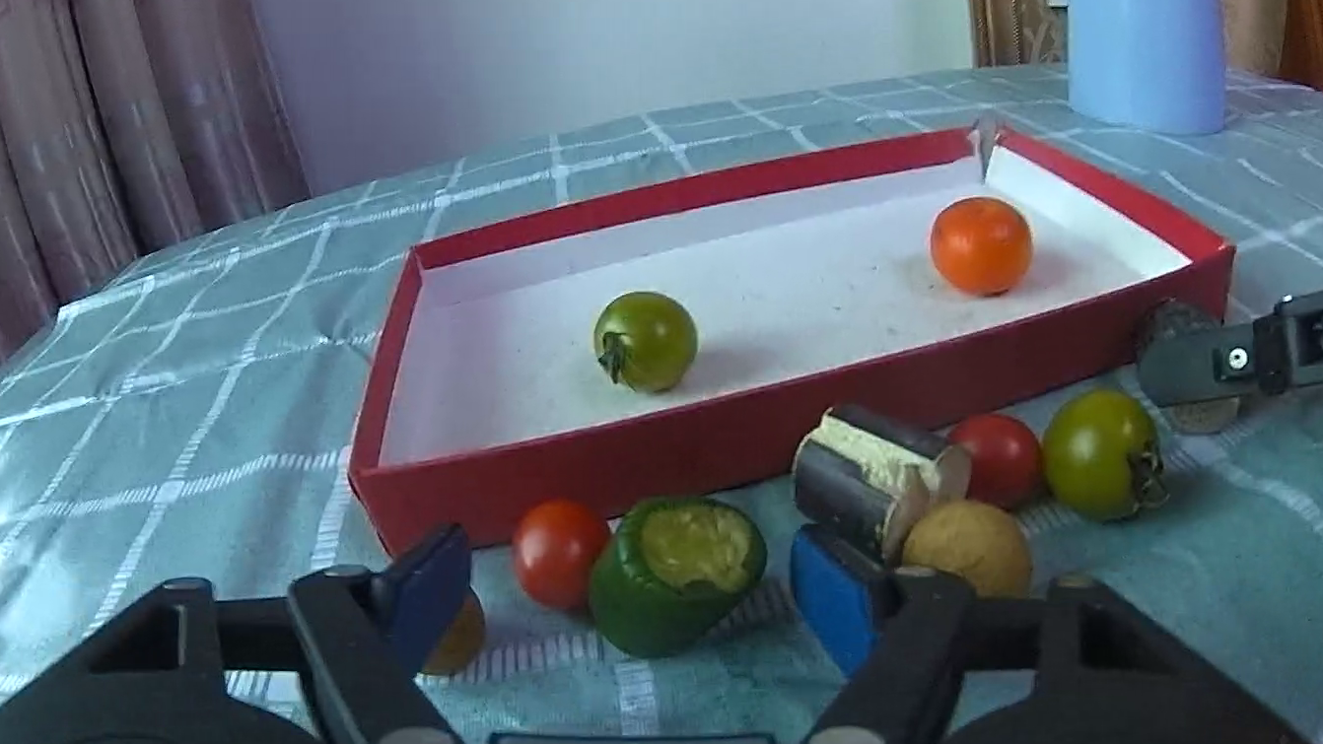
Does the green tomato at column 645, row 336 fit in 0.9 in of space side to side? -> No.
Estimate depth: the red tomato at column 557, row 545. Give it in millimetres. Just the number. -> 173
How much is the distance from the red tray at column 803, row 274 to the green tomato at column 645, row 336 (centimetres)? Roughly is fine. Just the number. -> 10
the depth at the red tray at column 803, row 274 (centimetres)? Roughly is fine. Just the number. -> 31
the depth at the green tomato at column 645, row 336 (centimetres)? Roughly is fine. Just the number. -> 24
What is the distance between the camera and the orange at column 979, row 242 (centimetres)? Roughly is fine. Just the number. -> 26
